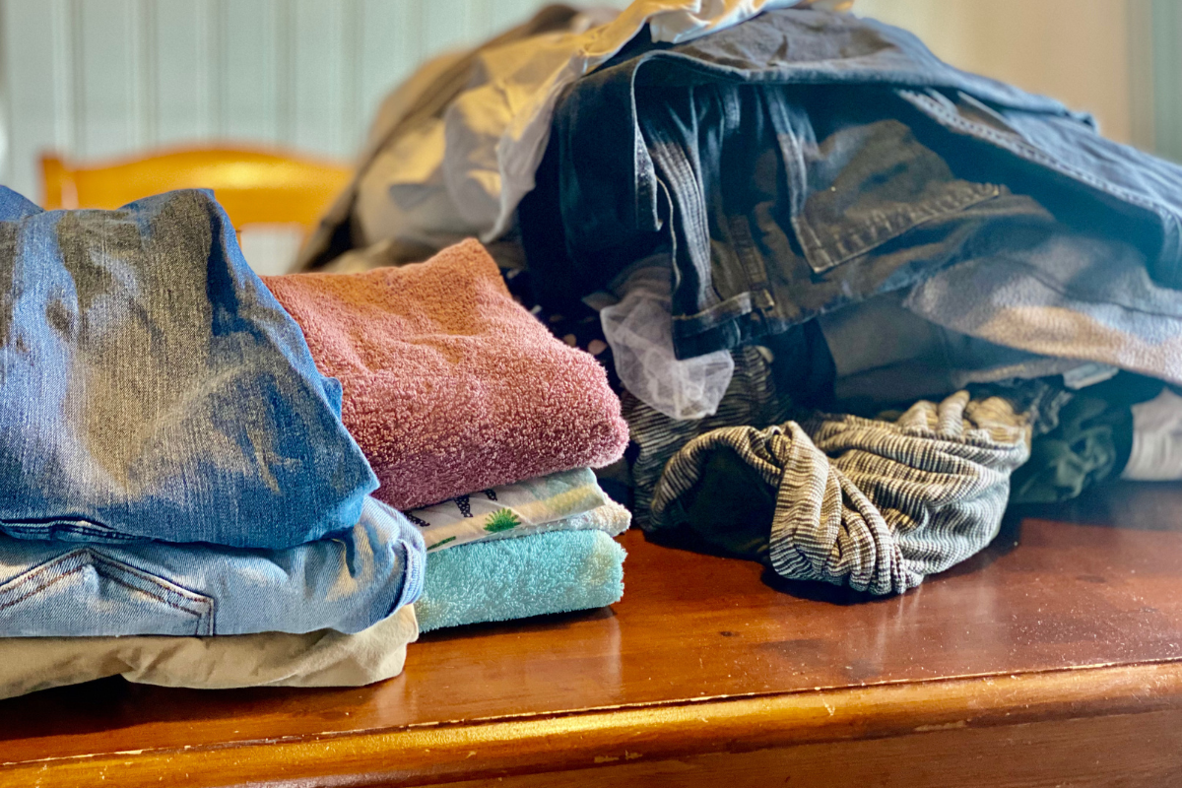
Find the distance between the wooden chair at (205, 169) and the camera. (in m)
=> Somewhere near 1.801 m.
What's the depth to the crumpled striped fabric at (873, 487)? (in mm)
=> Around 770 mm.
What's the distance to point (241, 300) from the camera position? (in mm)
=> Roughly 643 mm.
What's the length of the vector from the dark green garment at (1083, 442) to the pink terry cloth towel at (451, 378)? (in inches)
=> About 18.8 in.
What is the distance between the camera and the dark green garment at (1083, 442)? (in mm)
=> Roughly 896 mm.
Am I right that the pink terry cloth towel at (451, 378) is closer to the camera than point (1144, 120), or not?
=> Yes
